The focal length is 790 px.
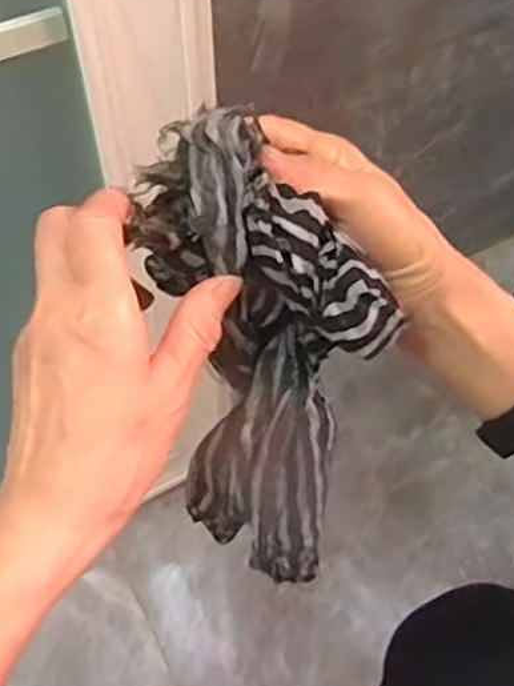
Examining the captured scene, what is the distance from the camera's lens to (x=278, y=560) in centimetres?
41.2

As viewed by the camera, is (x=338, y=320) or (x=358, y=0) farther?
(x=358, y=0)

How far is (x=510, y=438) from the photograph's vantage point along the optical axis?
409 millimetres

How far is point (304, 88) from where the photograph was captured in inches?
25.66

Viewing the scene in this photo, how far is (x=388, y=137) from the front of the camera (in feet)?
2.497

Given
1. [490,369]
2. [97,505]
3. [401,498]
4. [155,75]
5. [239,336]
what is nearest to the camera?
[97,505]

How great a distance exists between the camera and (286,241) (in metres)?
0.325

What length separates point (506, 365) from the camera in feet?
1.265

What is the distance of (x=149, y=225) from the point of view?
326 mm

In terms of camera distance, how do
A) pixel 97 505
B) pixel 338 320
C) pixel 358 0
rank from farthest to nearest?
1. pixel 358 0
2. pixel 338 320
3. pixel 97 505

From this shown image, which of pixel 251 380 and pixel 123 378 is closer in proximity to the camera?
pixel 123 378

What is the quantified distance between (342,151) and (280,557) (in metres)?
0.207

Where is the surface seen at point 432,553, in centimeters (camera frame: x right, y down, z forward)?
(18.0, 21.6, 81.1)

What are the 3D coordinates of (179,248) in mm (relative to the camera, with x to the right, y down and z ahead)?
(-32, -39, 329)

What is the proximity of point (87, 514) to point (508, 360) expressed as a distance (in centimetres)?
21.6

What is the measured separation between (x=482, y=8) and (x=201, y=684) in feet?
2.202

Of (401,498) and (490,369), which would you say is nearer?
(490,369)

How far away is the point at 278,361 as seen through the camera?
0.368 meters

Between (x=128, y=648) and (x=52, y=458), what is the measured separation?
53.7cm

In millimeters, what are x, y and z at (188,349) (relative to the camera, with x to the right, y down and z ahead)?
(-27, 3, 314)

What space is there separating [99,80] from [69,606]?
0.549 metres

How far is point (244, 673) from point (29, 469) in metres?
0.531

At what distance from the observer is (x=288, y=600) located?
2.573ft
